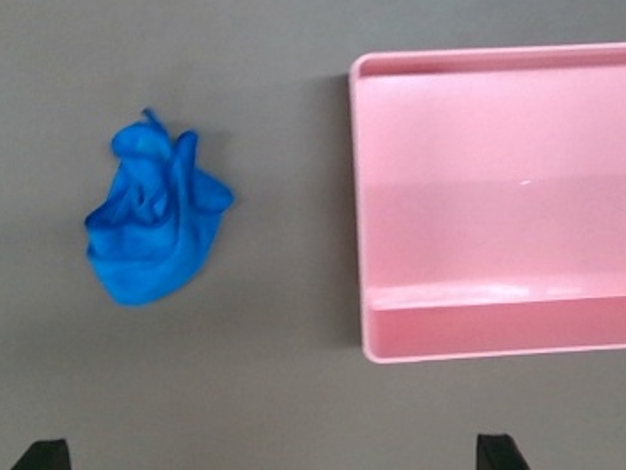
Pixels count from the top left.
Query: distance the point at (121, 327) and the pink bin at (555, 199)
(Unit: inches)
Result: 16.5 inches
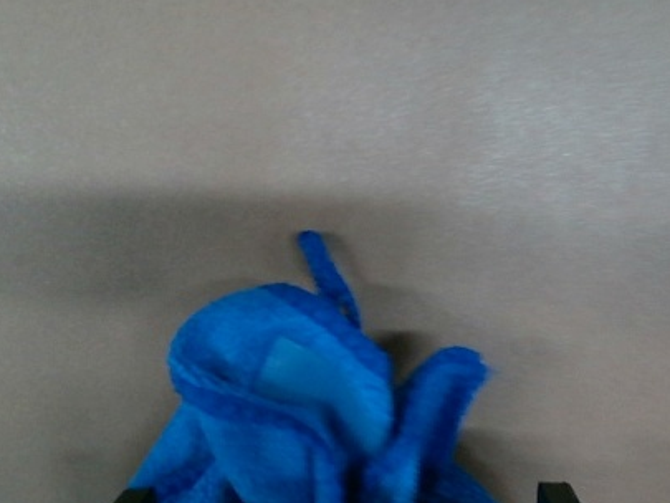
Query: distance the point at (202, 344) and the cloth at (321, 493)
(Unit: inches)
Result: 1.7 inches
